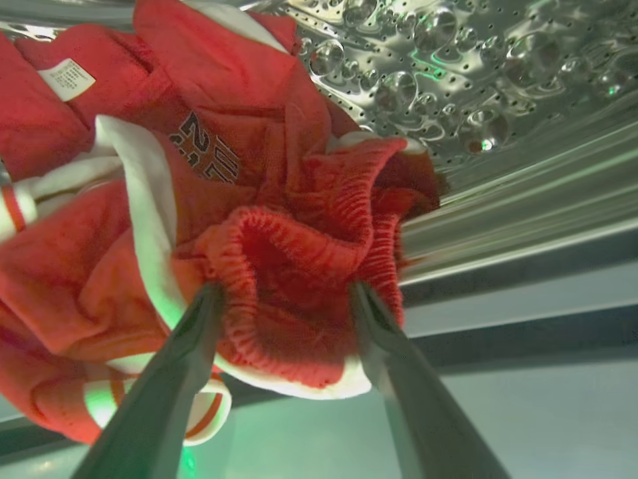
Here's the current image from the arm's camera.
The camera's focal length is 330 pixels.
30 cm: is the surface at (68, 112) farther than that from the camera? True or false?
false
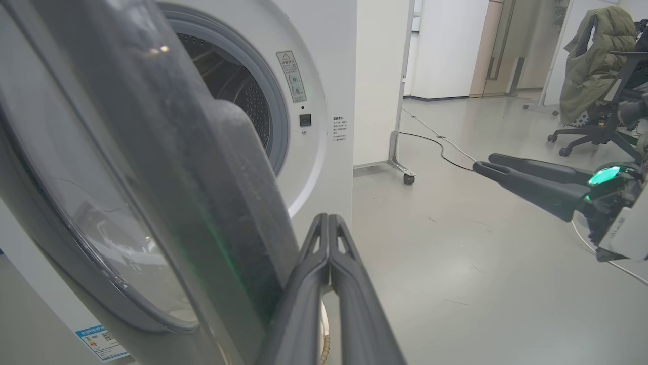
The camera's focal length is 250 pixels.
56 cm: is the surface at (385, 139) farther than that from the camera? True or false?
true
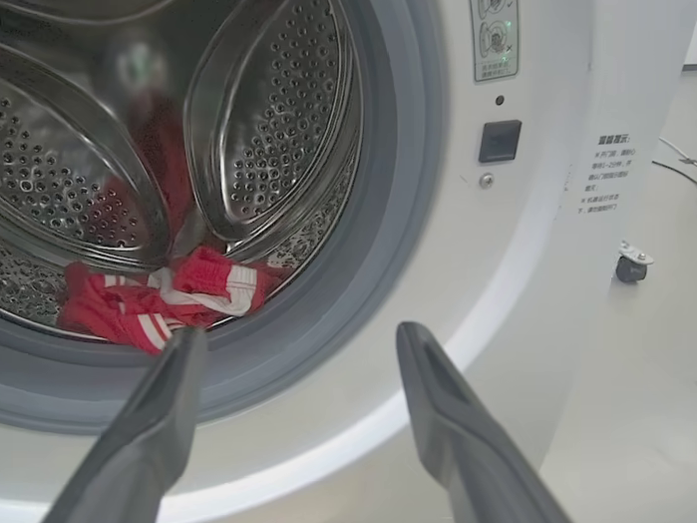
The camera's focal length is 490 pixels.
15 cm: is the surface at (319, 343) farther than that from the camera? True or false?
true
